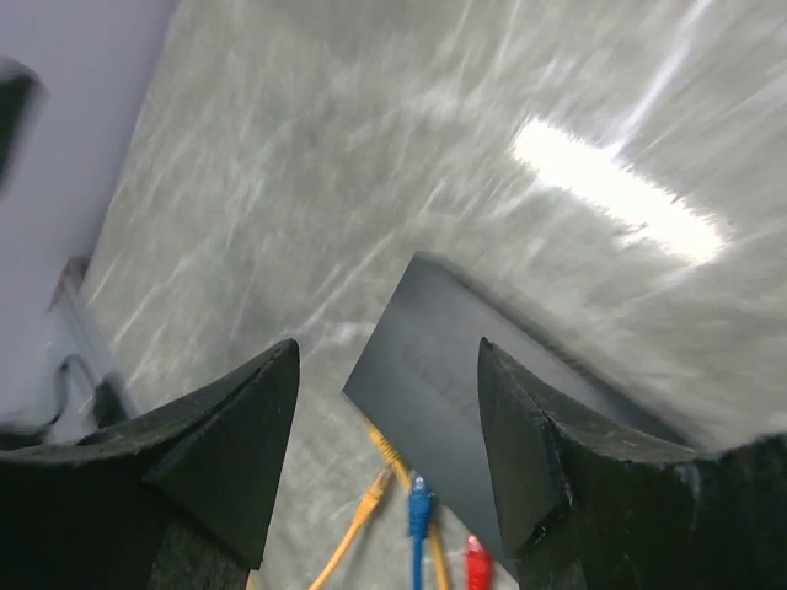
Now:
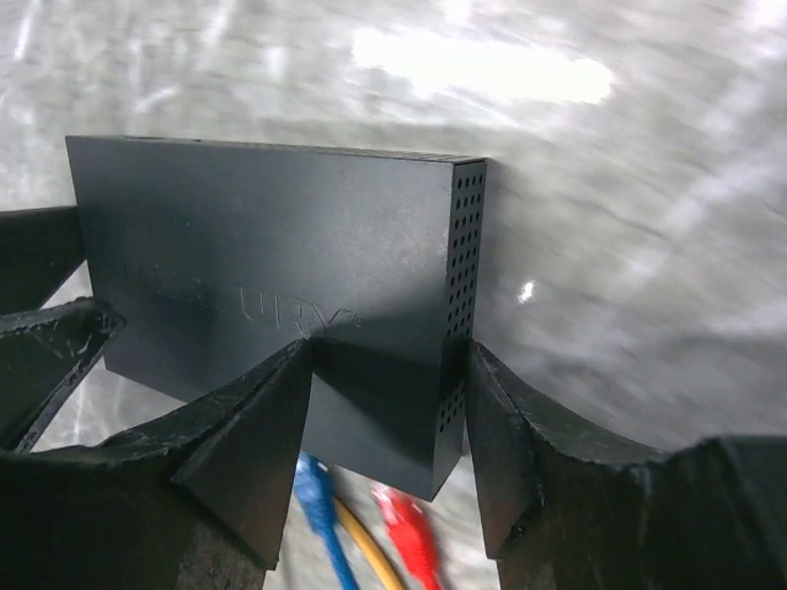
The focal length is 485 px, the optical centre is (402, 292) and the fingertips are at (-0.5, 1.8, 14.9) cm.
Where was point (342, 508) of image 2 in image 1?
[433, 528]
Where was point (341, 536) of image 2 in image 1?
[424, 546]
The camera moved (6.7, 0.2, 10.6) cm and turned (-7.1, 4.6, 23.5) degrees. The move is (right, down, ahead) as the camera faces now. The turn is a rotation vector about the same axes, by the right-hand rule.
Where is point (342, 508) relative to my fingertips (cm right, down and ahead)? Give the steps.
In image 1: (433, 528)
Lens distortion: small
Corrected for the turn = (433, 528) rotated by (7.1, -4.6, -23.5) degrees = (469, 435)
Shift in x = 469 − 342 = 127 px
Pixels from centre = 469 − 402 = 67 px
Depth = (focal length × move right − pixels from centre × move ahead) ÷ shift = (485 × 6.7 − 67 × 10.6) ÷ 127 = (3249.5 − 710.2) ÷ 127 = 2539.3 ÷ 127 = 20.0 cm
Right of the camera = (x − centre x) × depth ÷ focal length = (342 − 402) × 20.0 ÷ 485 = -2.5 cm
Down from the camera = (y − centre y) × depth ÷ focal length = (508 − 292) × 20.0 ÷ 485 = 8.9 cm
Offset = (right, down, depth) − fingertips = (-2.5, 8.9, 20.0) − (-0.5, 1.8, 14.9) = (-2.0, 7.1, 5.1) cm
Between the fingers? no
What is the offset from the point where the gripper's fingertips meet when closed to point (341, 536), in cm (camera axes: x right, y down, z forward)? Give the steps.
In image 1: (424, 546)
Lens distortion: small
Corrected for the turn = (424, 546) rotated by (7.1, -4.6, -23.5) degrees = (468, 454)
Shift in x = 468 − 341 = 127 px
Pixels from centre = 468 − 402 = 66 px
Depth = (focal length × move right − pixels from centre × move ahead) ÷ shift = (485 × 6.7 − 66 × 10.6) ÷ 127 = (3249.5 − 699.6) ÷ 127 = 2549.9 ÷ 127 = 20.1 cm
Right of the camera = (x − centre x) × depth ÷ focal length = (341 − 402) × 20.1 ÷ 485 = -2.5 cm
Down from the camera = (y − centre y) × depth ÷ focal length = (536 − 292) × 20.1 ÷ 485 = 10.1 cm
Offset = (right, down, depth) − fingertips = (-2.5, 10.1, 20.1) − (-0.5, 1.8, 14.9) = (-2.0, 8.3, 5.2) cm
Between the fingers? no
